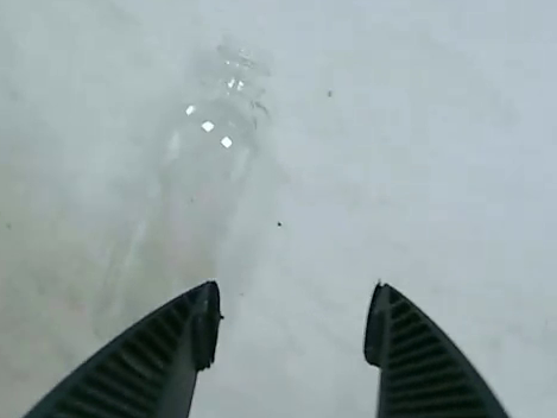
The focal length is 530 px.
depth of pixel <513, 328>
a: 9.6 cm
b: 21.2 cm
b: 21.2 cm
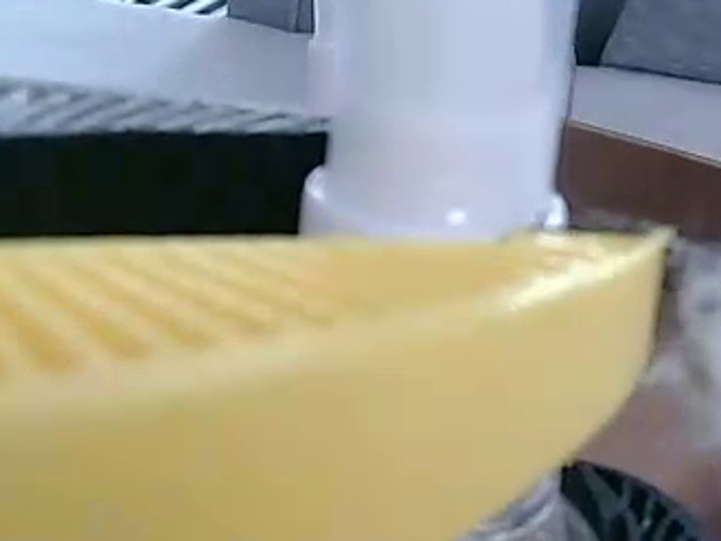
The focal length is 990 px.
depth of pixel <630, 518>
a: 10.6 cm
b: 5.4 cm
a: 10.6 cm
